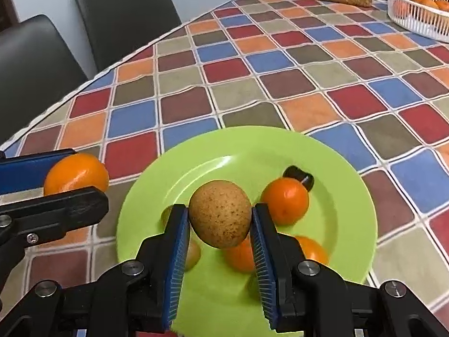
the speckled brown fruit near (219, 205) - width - 25 mm
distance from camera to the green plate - 179 mm
